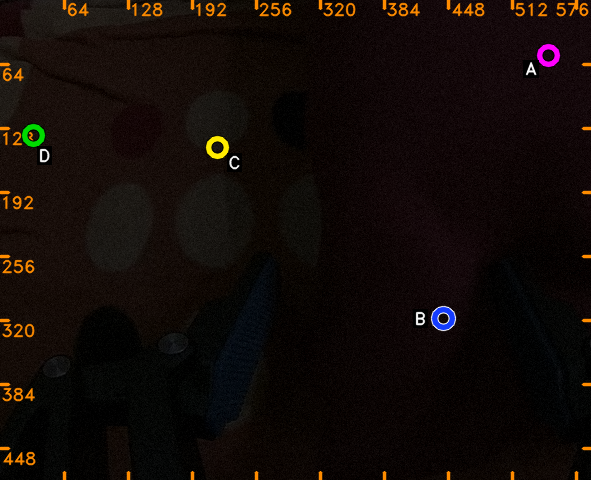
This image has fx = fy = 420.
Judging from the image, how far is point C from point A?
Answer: 0.133 m
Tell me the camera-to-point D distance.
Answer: 0.181 m
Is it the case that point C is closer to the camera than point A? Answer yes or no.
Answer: No
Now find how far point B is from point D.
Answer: 0.200 m
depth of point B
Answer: 0.098 m
